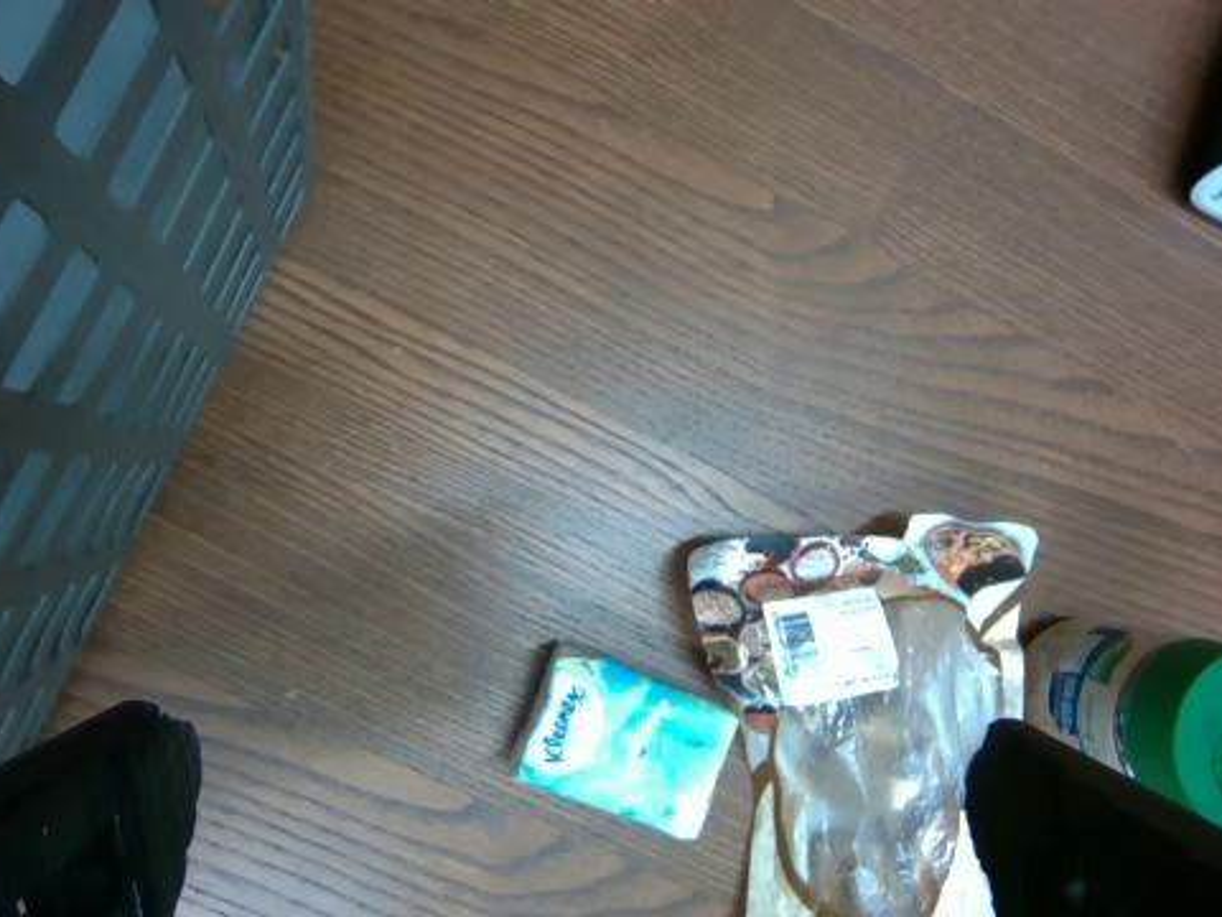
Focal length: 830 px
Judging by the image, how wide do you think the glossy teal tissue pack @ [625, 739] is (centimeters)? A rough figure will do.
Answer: Somewhere near 5 centimeters.
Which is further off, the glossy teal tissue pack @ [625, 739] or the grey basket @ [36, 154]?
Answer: The glossy teal tissue pack.
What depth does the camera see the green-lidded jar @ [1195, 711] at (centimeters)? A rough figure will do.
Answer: Looks like 29 centimeters.
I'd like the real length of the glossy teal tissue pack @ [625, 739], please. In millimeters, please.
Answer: Best guess, 75 millimeters.
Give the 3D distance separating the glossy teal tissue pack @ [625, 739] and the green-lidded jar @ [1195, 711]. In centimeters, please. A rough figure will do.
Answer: Somewhere around 20 centimeters.
